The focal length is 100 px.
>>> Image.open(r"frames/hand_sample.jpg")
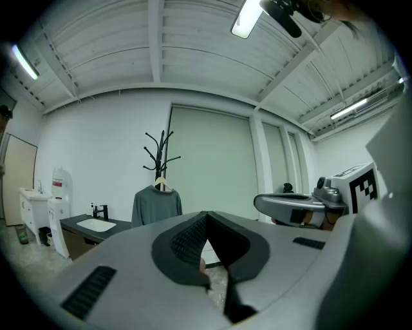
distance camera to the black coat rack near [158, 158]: 2.9 ft.
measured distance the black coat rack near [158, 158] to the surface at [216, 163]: 2.9 ft.
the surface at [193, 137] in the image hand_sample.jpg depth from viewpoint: 5.0 ft.
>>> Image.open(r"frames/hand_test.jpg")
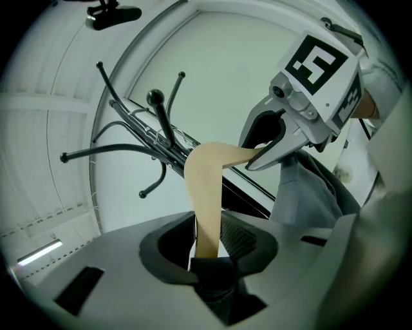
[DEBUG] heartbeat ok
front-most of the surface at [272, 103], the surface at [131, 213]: The surface at [272, 103].
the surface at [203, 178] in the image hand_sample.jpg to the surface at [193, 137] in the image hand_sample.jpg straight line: 2.2 ft.
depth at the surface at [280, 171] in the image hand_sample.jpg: 6.0 ft.
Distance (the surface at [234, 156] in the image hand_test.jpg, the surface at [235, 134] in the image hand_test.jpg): 1.7 ft.
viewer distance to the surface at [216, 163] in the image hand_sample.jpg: 5.0 ft.
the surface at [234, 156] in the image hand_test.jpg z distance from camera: 0.4 ft.
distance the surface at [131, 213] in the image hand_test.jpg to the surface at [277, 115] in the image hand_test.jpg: 3.5 ft.
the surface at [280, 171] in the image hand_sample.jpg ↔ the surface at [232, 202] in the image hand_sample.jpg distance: 4.4 ft.
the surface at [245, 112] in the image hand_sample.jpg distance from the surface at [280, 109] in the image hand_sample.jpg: 3.5 ft.
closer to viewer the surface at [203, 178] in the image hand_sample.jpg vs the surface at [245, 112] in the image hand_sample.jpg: The surface at [203, 178] in the image hand_sample.jpg.
